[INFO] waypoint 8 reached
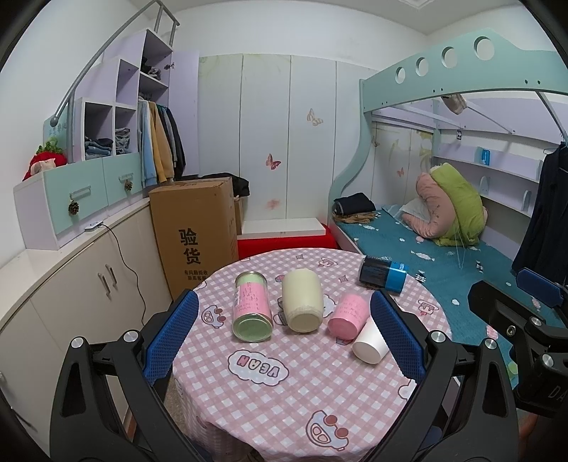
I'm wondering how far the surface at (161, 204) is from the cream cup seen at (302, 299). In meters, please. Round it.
About 1.01m.
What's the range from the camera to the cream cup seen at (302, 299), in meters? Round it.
About 0.35m.
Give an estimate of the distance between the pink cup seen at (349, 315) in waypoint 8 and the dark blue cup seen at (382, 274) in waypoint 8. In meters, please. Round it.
About 0.17m.
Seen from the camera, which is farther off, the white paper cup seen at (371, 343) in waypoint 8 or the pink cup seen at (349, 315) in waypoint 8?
The pink cup.
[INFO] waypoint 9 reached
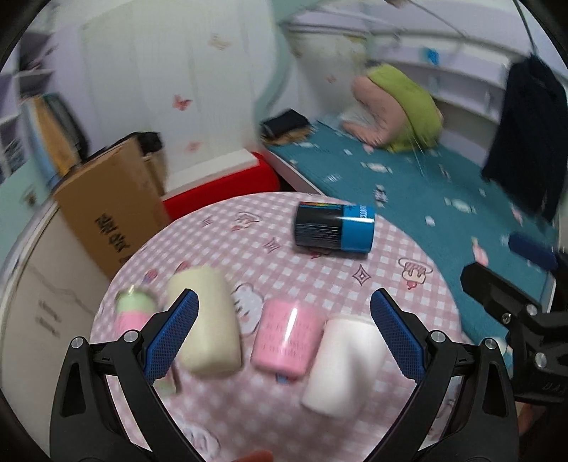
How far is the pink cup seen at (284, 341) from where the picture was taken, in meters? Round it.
About 0.17m.
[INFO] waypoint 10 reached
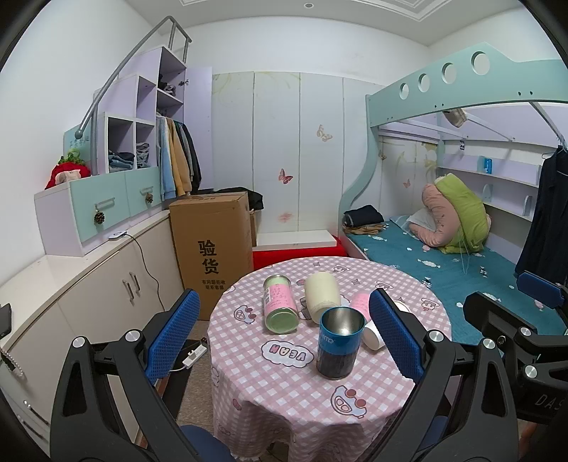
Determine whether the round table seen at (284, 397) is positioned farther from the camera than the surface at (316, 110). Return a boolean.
False
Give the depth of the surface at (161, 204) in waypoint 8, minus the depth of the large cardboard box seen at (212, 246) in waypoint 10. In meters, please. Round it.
-0.18m.
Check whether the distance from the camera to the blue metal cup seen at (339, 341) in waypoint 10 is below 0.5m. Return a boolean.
True
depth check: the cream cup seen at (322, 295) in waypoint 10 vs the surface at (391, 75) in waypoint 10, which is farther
The surface at (391, 75) in waypoint 10.
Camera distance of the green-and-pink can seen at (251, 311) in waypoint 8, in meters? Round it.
About 0.32m.
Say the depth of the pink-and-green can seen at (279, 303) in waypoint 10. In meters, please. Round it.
About 0.40m.
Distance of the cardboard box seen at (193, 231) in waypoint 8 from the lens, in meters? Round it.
About 1.12m.
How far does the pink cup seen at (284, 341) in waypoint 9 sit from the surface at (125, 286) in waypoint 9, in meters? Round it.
About 0.32m.
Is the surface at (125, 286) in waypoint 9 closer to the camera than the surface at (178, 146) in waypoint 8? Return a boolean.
True
